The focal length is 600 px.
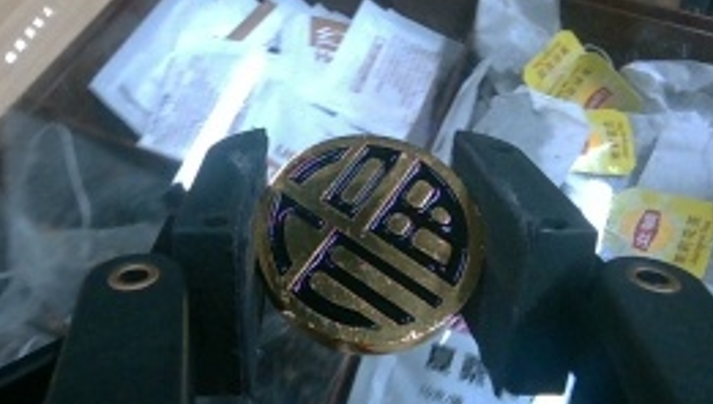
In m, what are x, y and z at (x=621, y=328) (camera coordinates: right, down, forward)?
(0.029, 0.014, 0.069)

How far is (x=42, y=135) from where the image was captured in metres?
0.183

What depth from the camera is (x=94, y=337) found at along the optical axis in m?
0.061

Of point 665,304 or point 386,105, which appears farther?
point 386,105

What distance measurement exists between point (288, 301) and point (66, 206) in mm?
119

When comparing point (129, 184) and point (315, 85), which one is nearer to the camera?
point (129, 184)

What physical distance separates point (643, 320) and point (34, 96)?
0.186 meters

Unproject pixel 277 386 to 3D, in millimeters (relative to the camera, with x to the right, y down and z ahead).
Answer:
(-21, 47, 154)

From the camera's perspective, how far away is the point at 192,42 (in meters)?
0.239

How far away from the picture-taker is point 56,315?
0.151 meters

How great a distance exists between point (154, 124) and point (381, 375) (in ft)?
0.400

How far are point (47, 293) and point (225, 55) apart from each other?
4.67 inches

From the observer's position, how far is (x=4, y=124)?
0.175 meters

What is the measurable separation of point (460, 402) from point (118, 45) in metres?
0.172

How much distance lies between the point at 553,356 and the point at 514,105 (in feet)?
0.493

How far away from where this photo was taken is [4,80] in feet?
0.874

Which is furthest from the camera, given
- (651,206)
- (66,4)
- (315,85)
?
(66,4)

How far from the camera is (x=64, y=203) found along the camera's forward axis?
0.176 meters

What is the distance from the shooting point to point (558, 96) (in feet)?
0.753

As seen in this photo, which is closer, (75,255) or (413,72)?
(75,255)

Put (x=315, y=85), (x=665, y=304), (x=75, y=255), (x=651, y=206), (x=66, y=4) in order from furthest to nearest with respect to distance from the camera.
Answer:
(x=66, y=4) > (x=315, y=85) > (x=651, y=206) > (x=75, y=255) > (x=665, y=304)

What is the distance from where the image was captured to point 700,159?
8.03 inches

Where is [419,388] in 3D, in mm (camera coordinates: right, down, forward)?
(16, 50, 164)
